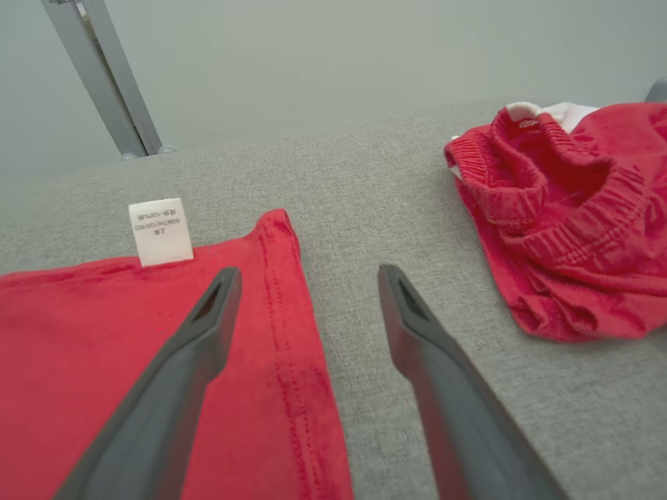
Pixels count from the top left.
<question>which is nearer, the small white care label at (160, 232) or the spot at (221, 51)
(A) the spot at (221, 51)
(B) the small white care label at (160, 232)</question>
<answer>B</answer>
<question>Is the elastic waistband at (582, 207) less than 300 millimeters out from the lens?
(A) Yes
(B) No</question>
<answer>A</answer>
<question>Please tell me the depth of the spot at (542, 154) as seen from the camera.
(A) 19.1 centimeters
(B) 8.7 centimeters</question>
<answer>A</answer>
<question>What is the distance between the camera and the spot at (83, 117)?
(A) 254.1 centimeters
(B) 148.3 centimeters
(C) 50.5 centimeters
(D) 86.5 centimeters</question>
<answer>C</answer>
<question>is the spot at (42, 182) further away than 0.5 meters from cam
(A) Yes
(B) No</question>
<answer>B</answer>
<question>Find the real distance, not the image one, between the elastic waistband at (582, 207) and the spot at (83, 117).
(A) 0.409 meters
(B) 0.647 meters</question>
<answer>B</answer>
